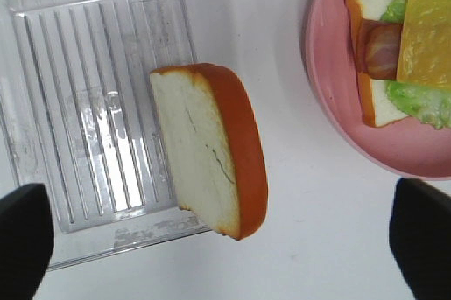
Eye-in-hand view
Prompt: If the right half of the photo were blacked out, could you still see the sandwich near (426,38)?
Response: no

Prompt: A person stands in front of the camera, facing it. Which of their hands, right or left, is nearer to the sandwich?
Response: left

